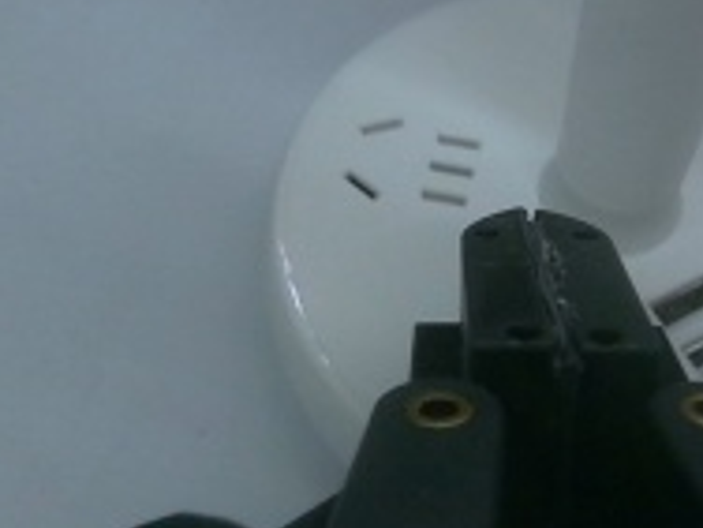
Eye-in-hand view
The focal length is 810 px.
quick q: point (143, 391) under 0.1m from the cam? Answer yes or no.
no
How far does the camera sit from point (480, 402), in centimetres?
about 7cm
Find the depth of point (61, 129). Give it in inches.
about 8in
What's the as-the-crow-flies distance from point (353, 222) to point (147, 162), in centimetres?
about 7cm
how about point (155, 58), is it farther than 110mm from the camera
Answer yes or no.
yes
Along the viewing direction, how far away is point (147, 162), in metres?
about 0.18m
